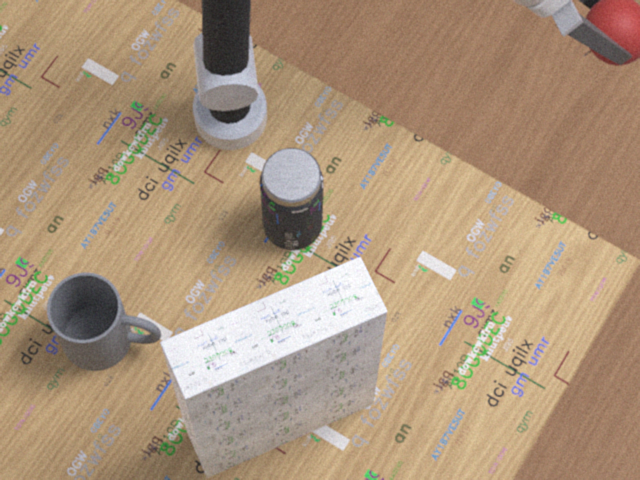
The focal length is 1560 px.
line length the box near column 278, row 366 to the mug near column 90, row 317: 0.37 m
line length point column 122, row 313 to point column 107, row 349: 0.04 m
line length the jar near column 292, row 198 to point column 190, row 310: 0.19 m
